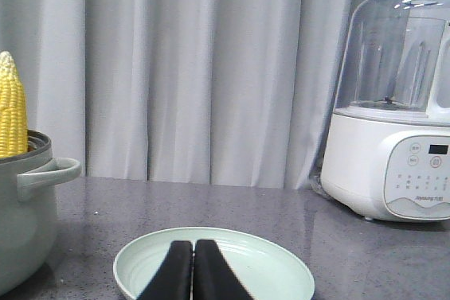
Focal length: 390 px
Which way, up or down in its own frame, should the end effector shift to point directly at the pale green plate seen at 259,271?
Down.
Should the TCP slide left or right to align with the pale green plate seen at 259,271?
Right.
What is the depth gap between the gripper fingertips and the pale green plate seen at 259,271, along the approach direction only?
0.259 m.
